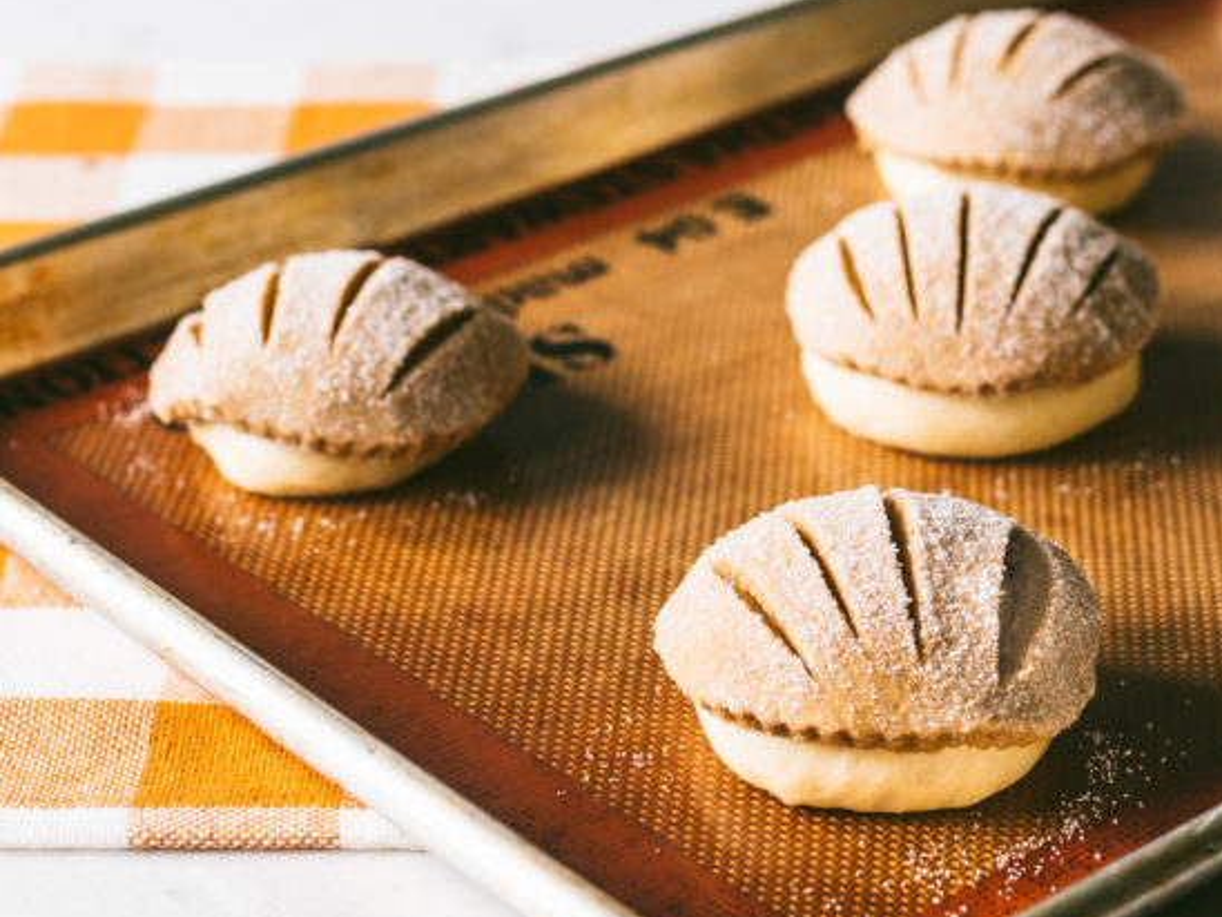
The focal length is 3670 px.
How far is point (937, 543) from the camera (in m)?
0.750
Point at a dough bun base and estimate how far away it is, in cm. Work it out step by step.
Location: (864, 768)
Endpoints: (719, 755), (1020, 779)
Size in pixels = sqrt((1020 - 719)^2 + (779 - 755)^2) = 302 px
Actual size ≈ 5.9 cm
Distance = focal length * actual size / size in pixels = 3670 * 5.9 / 302 = 71.7 cm
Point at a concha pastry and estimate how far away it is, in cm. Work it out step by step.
Location: (879, 650)
Endpoints: (656, 645), (1096, 650)
Size in pixels = sqrt((1096 - 656)^2 + (650 - 645)^2) = 440 px
Actual size ≈ 8.7 cm
Distance = focal length * actual size / size in pixels = 3670 * 8.7 / 440 = 72.6 cm
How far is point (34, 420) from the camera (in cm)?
87.8
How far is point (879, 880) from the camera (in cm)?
71.0
